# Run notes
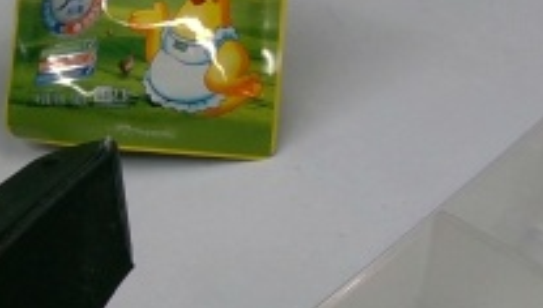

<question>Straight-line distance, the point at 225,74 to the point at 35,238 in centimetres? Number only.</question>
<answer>24.4</answer>
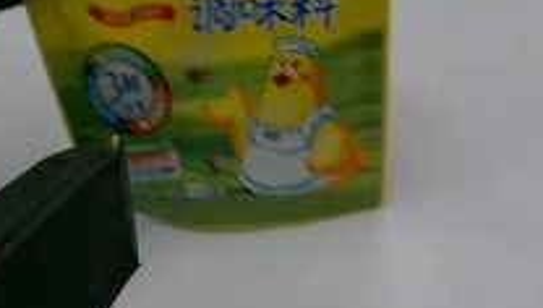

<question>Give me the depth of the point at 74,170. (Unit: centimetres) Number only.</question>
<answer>8.3</answer>
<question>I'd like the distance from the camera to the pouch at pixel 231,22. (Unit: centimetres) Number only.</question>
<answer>23.3</answer>
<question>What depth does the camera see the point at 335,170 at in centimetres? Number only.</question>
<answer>27.4</answer>
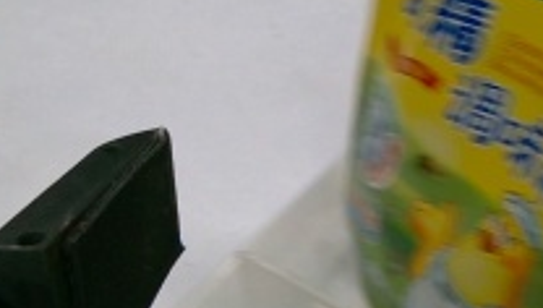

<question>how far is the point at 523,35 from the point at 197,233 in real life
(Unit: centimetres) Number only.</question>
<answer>21.3</answer>
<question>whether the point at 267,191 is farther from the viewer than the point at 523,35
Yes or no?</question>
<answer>Yes.</answer>
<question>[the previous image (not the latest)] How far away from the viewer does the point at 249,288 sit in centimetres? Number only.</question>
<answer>26.3</answer>
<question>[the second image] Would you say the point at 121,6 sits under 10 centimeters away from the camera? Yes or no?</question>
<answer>No.</answer>
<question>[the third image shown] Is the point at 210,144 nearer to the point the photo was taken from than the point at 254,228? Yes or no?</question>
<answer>No.</answer>
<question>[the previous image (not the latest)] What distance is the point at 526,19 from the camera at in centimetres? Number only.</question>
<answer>42.9</answer>
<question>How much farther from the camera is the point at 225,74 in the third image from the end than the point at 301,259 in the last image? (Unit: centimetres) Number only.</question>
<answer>5.0</answer>
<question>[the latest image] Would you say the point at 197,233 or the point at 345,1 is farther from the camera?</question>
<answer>point at 345,1</answer>
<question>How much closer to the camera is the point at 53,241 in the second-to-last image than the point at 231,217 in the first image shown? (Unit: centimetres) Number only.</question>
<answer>20.2</answer>
